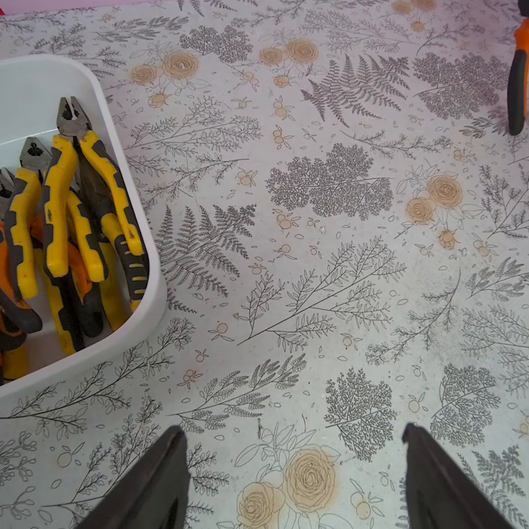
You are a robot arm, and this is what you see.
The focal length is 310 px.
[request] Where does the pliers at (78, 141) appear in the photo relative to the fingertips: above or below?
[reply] above
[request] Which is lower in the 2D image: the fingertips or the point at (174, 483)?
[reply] the point at (174, 483)
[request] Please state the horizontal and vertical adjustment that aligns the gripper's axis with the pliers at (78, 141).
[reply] left: 7.3 inches and up: 2.1 inches
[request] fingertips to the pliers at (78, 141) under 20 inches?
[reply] yes
